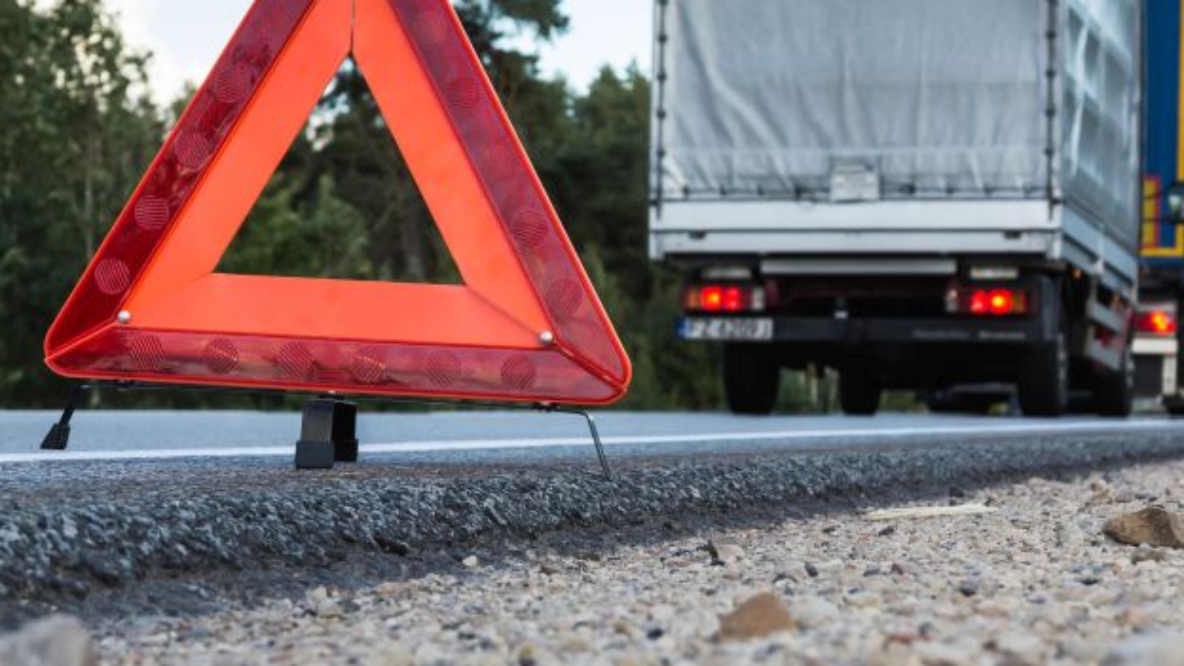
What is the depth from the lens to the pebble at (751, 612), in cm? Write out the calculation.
Edges: (717, 631), (790, 611)
True size across the line of sight ≈ 9.9 cm
Apparent size = √((790 − 717)² + (631 − 611)²) = 76 px
Focal length ≈ 2310 px
Depth = focal length × true size ÷ apparent size = 2310 × 9.9 ÷ 76 = 300.9 cm
